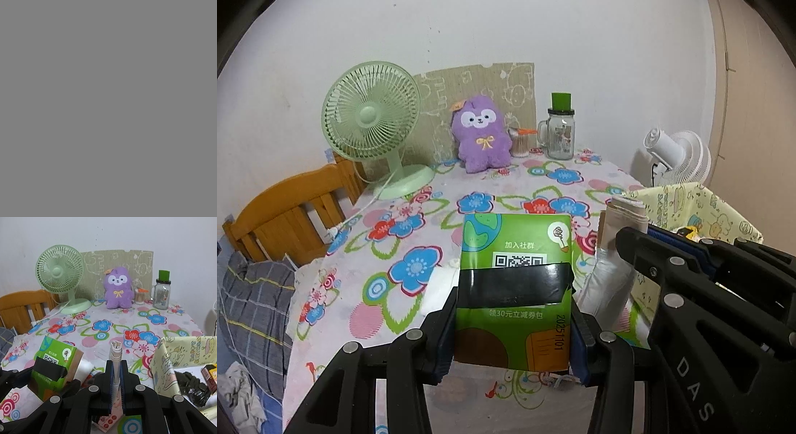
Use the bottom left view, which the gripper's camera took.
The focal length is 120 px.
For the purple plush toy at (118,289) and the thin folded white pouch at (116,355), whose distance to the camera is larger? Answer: purple plush toy
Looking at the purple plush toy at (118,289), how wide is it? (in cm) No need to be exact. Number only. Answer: 13
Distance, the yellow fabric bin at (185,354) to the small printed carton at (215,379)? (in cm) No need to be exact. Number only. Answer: 10
